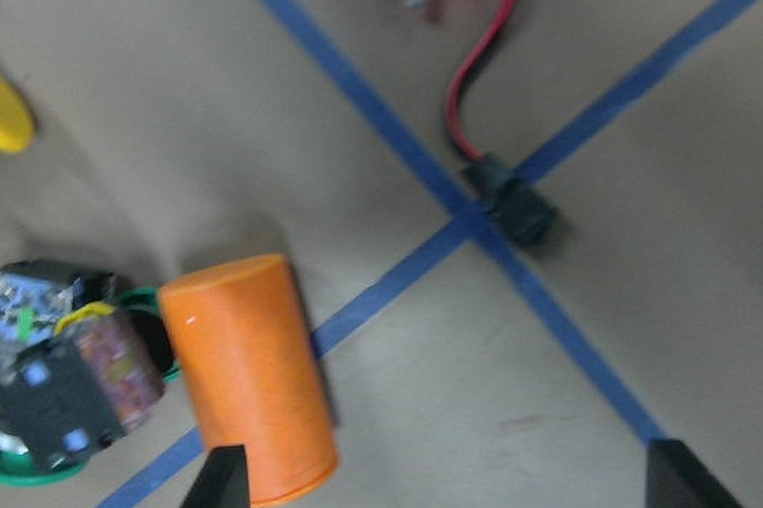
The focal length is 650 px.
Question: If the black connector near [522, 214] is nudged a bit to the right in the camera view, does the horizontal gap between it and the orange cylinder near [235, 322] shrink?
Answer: no

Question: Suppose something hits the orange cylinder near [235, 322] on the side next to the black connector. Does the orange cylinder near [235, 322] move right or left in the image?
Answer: left

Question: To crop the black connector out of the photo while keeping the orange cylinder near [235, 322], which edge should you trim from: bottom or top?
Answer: top

